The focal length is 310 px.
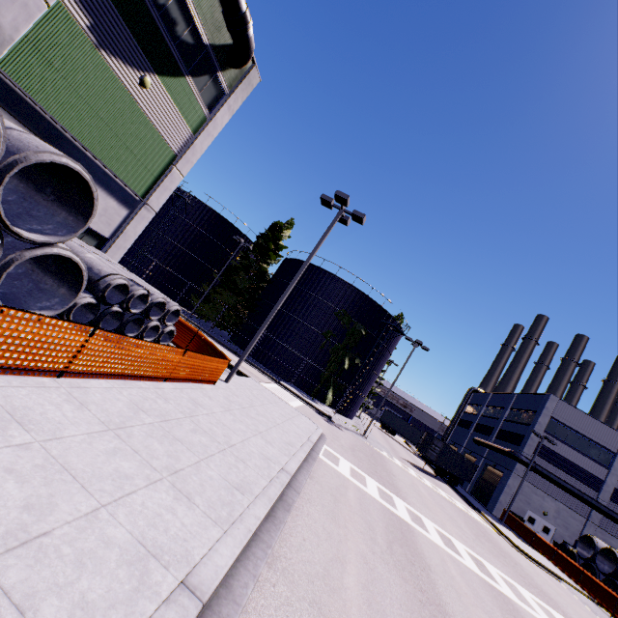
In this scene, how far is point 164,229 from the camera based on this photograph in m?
37.8

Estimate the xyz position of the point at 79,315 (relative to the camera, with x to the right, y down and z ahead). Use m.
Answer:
(-7.16, 0.20, 9.64)

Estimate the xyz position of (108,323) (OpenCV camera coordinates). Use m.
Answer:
(-6.94, 0.48, 10.70)

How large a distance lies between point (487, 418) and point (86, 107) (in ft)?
185

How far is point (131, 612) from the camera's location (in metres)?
2.76

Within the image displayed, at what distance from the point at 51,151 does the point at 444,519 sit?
2162cm

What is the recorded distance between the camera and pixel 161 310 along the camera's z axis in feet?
40.8

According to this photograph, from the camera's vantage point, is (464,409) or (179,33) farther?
(464,409)

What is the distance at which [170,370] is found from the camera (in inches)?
343

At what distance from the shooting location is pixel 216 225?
127ft

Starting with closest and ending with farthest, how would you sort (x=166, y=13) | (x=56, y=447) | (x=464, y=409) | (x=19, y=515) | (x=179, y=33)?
(x=19, y=515) < (x=56, y=447) < (x=166, y=13) < (x=179, y=33) < (x=464, y=409)

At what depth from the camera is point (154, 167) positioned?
15516mm

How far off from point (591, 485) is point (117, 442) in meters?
47.0

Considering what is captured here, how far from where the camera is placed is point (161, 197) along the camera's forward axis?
16.6 meters

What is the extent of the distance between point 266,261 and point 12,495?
35.2 meters

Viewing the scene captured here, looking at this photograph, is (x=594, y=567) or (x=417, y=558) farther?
(x=594, y=567)

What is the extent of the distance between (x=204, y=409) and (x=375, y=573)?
5.62m

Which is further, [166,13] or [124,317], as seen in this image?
[166,13]

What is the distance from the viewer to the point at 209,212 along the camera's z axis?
1516 inches

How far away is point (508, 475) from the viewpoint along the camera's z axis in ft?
114

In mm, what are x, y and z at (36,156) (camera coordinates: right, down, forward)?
(-5335, -2974, 6043)

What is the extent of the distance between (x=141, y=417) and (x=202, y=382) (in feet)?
16.4

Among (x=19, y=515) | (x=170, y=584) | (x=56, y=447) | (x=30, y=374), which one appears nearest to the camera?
(x=19, y=515)
